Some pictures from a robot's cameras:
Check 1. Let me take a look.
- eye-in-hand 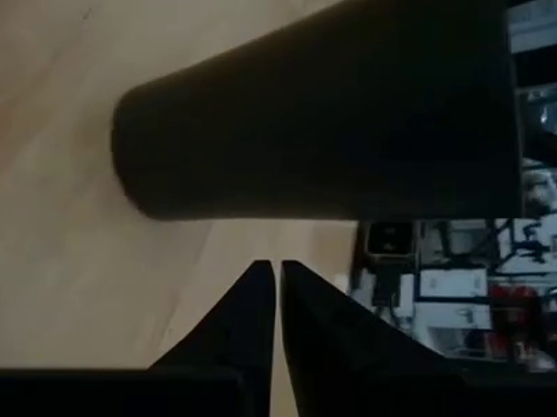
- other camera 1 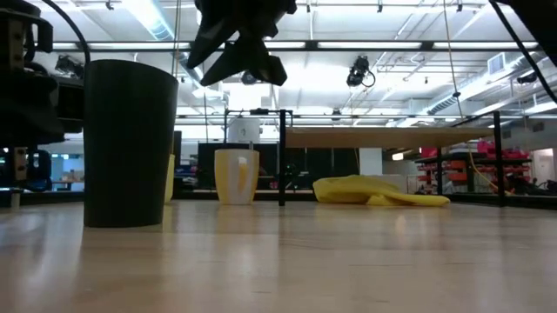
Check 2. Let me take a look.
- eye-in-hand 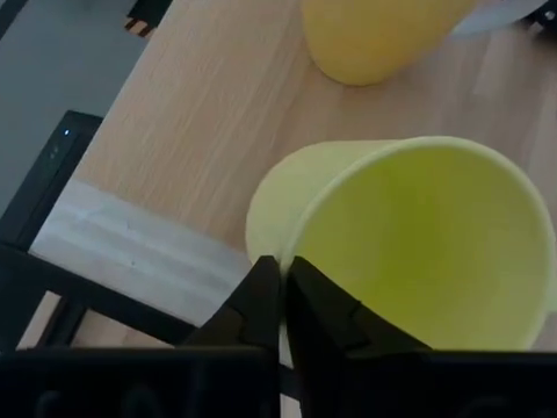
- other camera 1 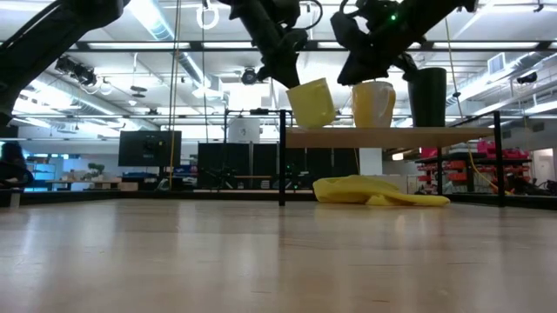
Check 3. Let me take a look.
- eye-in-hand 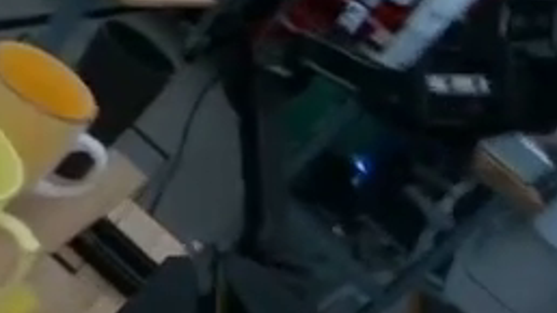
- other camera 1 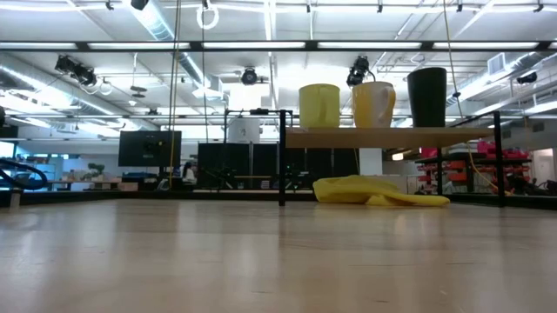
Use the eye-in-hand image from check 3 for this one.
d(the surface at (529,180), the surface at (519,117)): 2.025 m
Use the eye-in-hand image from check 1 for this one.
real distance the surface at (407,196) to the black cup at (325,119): 0.031 m
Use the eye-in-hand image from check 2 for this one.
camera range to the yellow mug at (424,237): 0.154 m
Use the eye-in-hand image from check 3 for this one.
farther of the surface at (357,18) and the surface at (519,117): the surface at (357,18)
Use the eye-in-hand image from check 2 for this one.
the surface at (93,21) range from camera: 1.260 m
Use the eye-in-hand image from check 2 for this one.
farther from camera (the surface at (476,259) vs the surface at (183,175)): the surface at (183,175)
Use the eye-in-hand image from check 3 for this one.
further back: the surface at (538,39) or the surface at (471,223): the surface at (471,223)
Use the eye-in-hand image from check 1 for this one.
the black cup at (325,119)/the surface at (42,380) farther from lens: the black cup at (325,119)
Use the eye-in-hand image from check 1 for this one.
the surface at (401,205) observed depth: 0.129 m
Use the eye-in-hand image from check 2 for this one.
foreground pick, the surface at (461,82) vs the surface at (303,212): the surface at (303,212)
